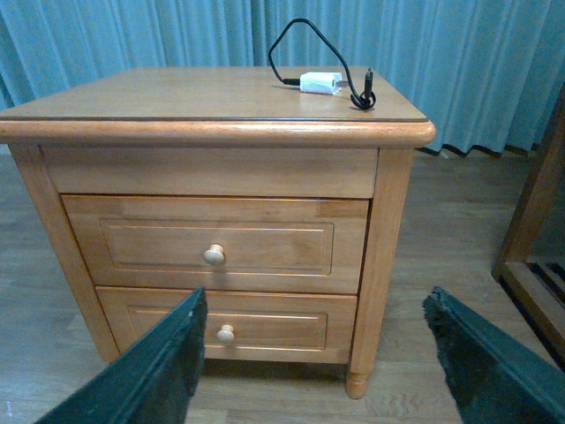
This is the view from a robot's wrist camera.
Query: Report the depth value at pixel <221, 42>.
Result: 134.1 cm
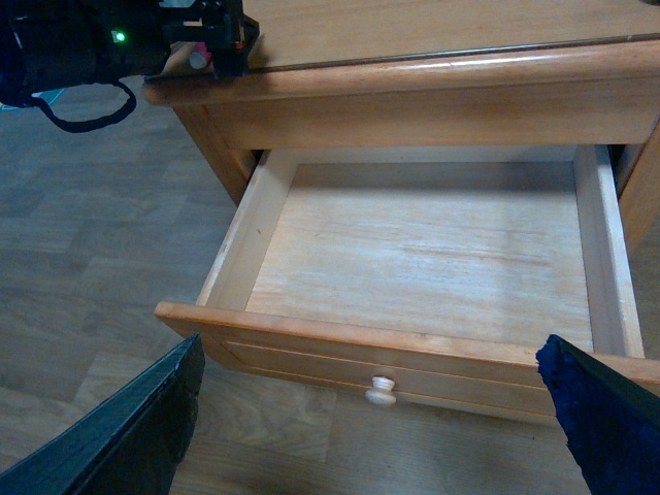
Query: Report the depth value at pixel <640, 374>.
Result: 22.4 cm
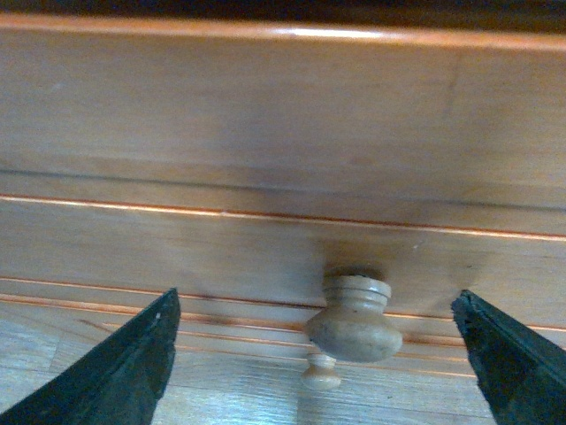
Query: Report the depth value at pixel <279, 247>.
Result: 8.3 cm
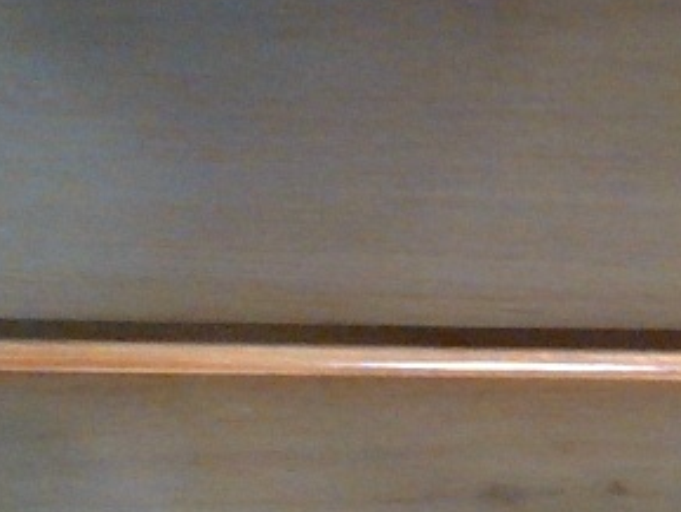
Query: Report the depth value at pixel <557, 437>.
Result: 8.3 cm
